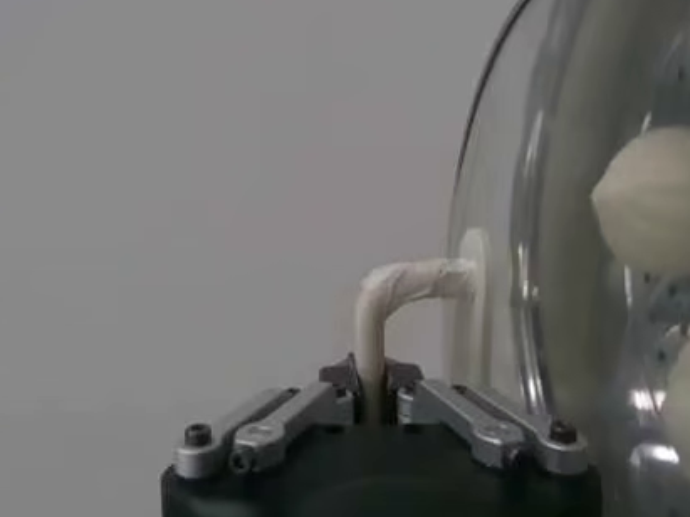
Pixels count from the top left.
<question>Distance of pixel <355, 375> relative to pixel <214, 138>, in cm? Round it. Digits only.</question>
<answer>41</answer>
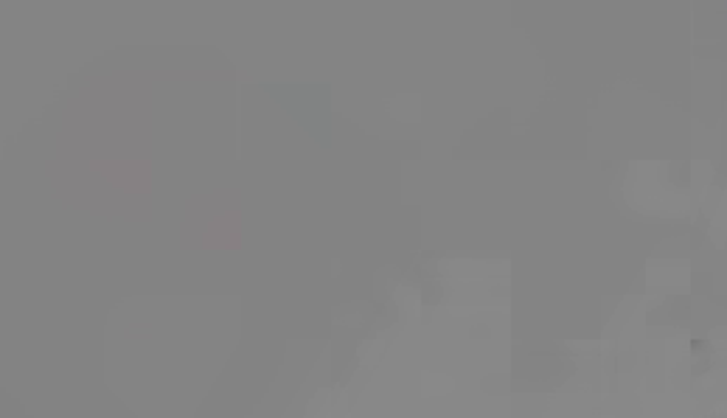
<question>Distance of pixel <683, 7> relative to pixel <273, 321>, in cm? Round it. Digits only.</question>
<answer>37</answer>
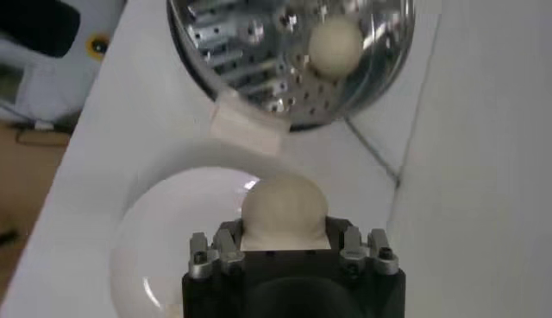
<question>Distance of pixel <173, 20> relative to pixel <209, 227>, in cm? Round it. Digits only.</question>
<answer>32</answer>
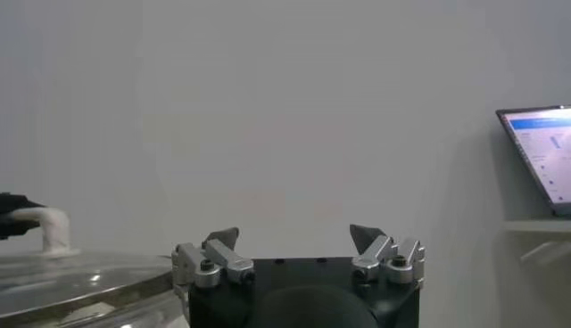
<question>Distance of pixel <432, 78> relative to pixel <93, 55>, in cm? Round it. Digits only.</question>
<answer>80</answer>
